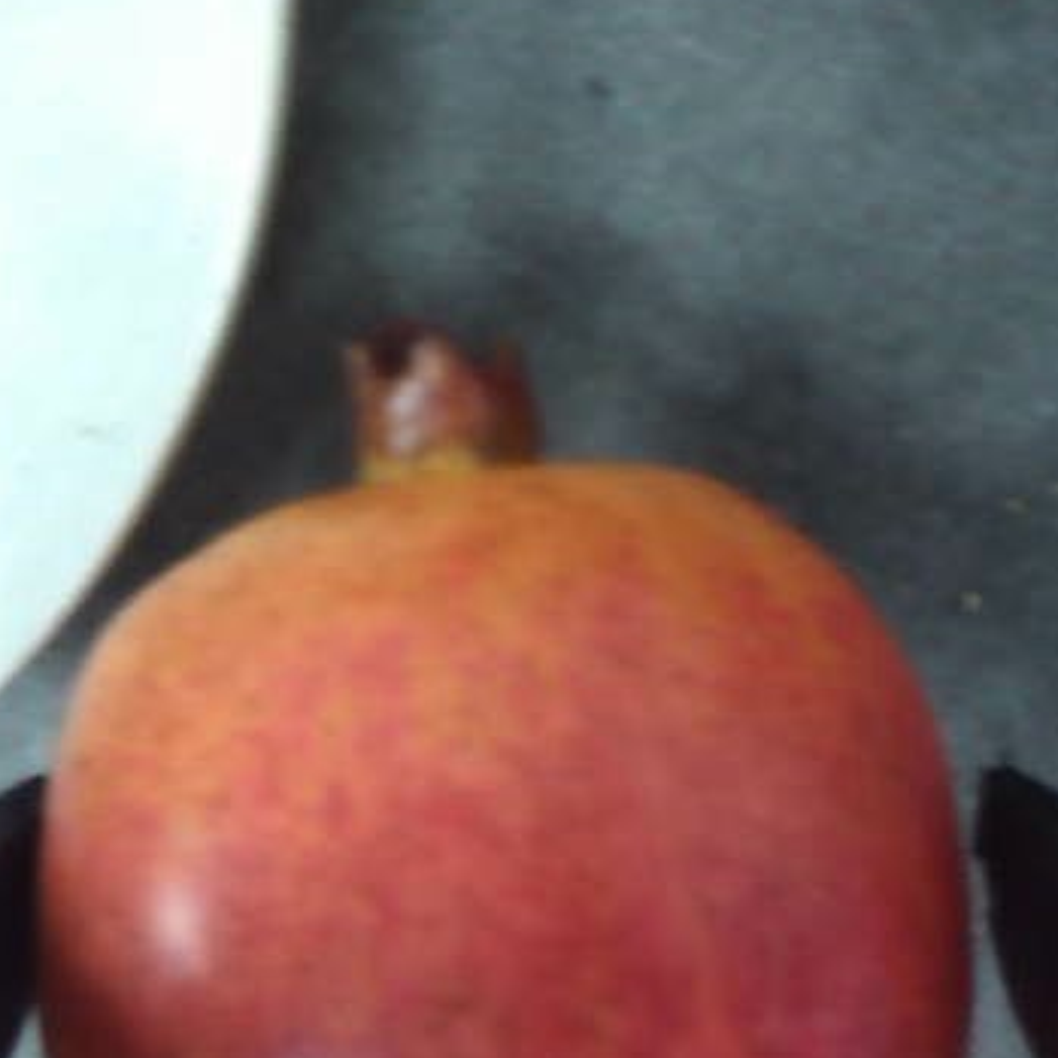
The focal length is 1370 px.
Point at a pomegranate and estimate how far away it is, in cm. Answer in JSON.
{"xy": [501, 871], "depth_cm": 8.4}
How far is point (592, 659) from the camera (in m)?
0.089
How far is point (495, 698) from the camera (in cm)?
8.7
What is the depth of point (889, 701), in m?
0.101
